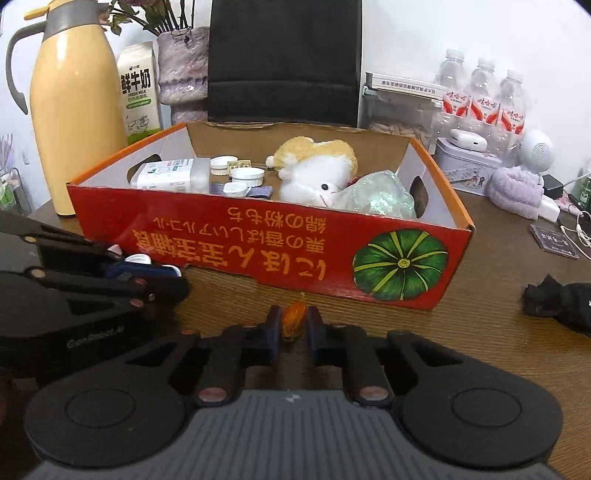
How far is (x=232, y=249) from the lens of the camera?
180 mm

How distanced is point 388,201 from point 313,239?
0.264ft

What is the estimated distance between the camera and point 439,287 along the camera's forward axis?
6.47 inches

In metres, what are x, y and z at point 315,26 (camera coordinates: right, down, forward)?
(0.028, -0.321, 0.301)

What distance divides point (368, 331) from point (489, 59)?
20.39 inches

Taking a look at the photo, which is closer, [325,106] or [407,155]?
[407,155]

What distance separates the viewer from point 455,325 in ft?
0.54

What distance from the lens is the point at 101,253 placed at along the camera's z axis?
13.2 cm

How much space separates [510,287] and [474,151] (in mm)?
242

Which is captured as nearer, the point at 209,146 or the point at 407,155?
the point at 407,155

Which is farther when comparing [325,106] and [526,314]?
[325,106]

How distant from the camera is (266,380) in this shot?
13.7 cm

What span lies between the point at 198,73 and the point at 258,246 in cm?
40.0

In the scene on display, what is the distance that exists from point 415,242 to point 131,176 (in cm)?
28.8

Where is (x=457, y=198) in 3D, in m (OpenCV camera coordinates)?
(0.113, -0.035, 0.167)

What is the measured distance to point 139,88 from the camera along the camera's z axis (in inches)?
14.96

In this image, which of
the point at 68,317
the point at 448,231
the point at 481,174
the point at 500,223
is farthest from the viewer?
the point at 481,174

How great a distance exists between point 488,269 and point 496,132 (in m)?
0.31

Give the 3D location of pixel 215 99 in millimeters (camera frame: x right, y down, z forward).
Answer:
(-138, -257, 409)

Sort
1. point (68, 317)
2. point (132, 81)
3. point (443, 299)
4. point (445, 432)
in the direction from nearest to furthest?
point (445, 432), point (68, 317), point (443, 299), point (132, 81)

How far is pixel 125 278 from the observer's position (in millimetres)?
127

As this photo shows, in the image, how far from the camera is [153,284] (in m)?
0.15

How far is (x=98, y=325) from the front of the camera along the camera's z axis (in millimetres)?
85
